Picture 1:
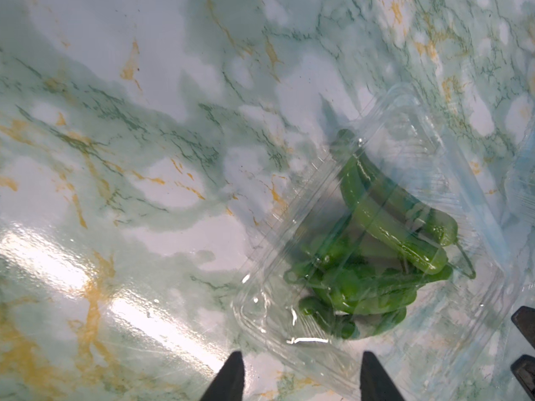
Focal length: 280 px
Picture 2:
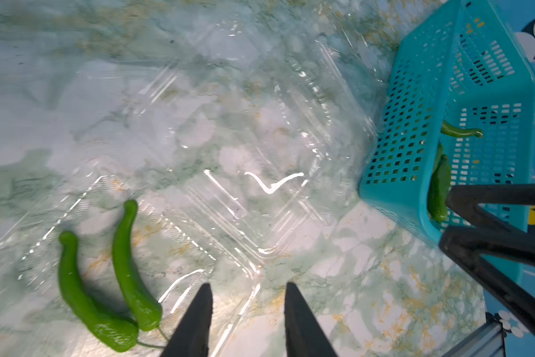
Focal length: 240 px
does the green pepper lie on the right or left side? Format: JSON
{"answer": "left"}
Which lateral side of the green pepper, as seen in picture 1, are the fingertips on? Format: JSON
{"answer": "left"}
